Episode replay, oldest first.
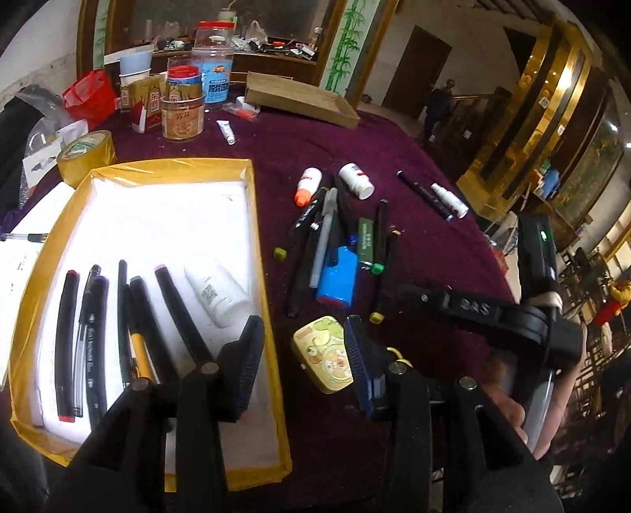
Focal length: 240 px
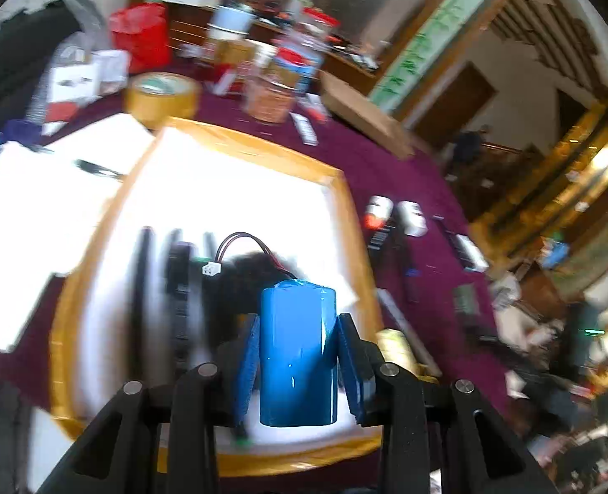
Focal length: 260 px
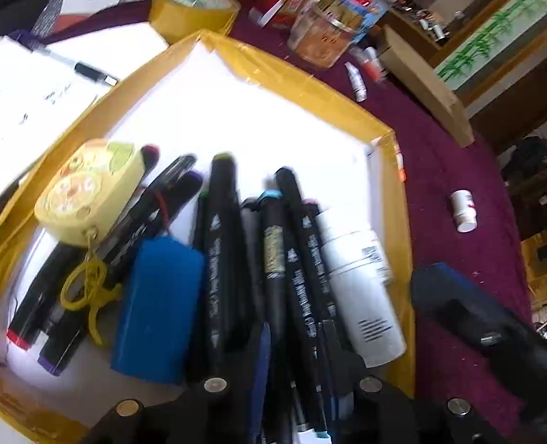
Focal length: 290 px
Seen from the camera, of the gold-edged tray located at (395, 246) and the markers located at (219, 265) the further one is the gold-edged tray.
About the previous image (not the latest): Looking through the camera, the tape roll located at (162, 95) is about 253 mm away.
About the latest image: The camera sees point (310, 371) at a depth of 128 mm.
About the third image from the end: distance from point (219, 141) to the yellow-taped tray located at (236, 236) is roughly 238 mm
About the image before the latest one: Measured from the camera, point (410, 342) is 289 mm away.
